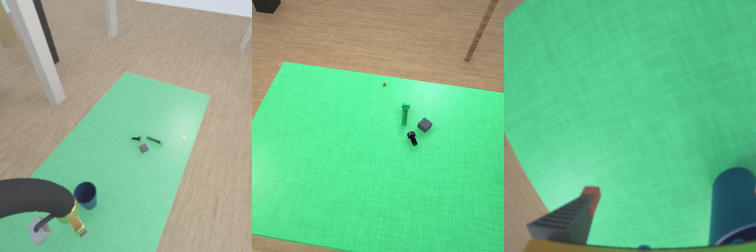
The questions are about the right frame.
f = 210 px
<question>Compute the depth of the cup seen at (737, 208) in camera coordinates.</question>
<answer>Maybe 5.7 inches.</answer>
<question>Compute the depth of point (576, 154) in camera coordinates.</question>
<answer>Maybe 10.5 inches.</answer>
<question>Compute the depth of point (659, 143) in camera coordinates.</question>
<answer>Maybe 9.1 inches.</answer>
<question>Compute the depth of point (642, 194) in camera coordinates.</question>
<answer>Maybe 10.2 inches.</answer>
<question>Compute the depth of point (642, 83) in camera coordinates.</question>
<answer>Maybe 8.5 inches.</answer>
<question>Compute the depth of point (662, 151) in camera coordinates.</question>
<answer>Maybe 9.2 inches.</answer>
